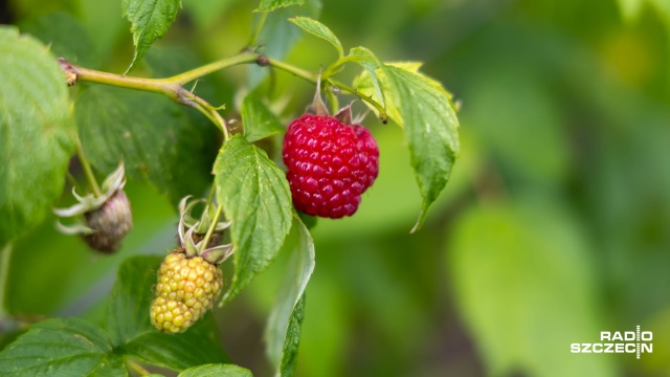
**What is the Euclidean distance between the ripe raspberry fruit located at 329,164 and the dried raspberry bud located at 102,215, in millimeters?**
49 mm.

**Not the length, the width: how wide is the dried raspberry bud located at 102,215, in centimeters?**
1.4 cm.

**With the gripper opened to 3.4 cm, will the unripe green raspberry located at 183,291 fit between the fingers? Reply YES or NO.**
YES.

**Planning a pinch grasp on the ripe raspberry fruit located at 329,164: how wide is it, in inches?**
0.7 in.

